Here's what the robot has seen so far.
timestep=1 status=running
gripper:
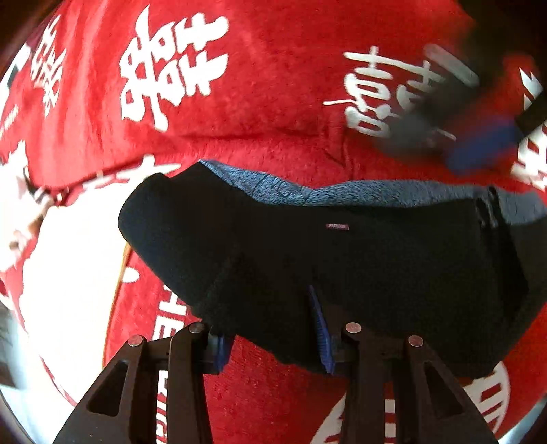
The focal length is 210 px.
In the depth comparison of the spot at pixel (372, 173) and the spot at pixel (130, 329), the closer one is the spot at pixel (130, 329).
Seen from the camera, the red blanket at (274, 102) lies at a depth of twenty-three centimetres.
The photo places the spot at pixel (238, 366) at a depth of fifteen centimetres.
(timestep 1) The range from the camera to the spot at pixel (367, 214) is nineteen centimetres.
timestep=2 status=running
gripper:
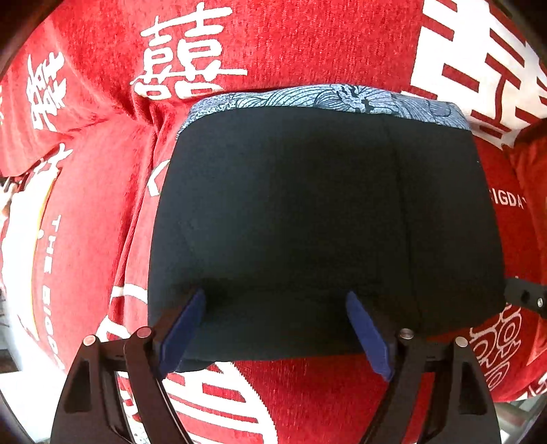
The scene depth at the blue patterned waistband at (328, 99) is thirteen centimetres.
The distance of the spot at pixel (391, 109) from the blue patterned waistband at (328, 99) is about five centimetres.
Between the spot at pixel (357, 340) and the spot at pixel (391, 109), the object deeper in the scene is the spot at pixel (391, 109).
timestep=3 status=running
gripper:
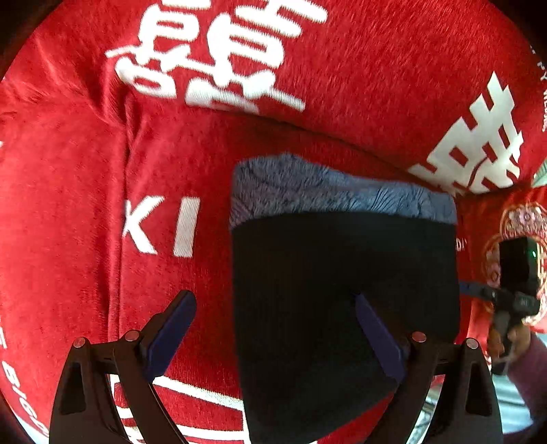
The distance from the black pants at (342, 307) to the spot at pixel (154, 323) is twelve centimetres.
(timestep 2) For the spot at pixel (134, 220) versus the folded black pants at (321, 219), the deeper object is the spot at pixel (134, 220).
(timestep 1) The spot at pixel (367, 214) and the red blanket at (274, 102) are eighteen centimetres apart.
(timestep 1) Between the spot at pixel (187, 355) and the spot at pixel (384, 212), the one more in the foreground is the spot at pixel (187, 355).
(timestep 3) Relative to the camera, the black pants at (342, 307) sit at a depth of fourteen centimetres.
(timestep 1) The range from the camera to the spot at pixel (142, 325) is seventeen centimetres.
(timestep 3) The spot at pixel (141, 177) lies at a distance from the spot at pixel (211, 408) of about twenty-three centimetres.
